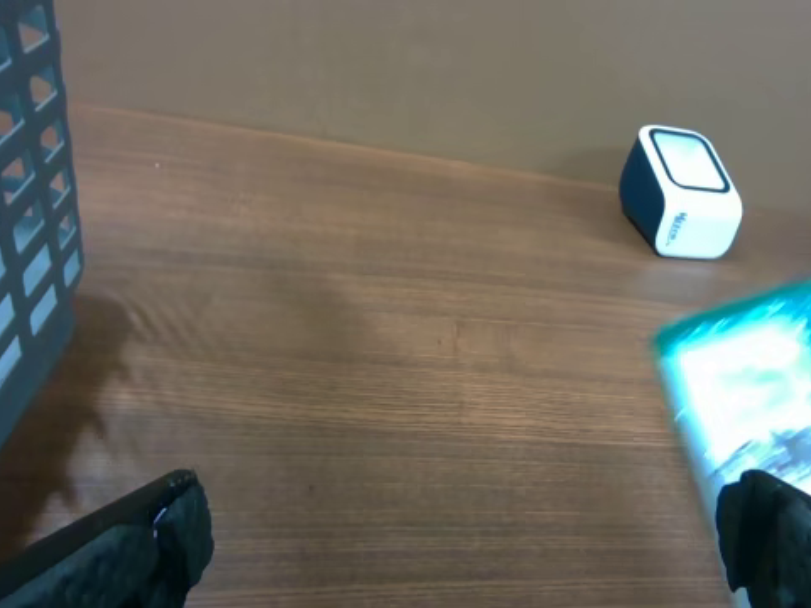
Distance from the end of the fingers to the grey plastic basket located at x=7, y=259, please. (Unit: centimeters) Reply in plain English.
=> From the fingertips, the distance to the grey plastic basket comes to 24.5 cm.
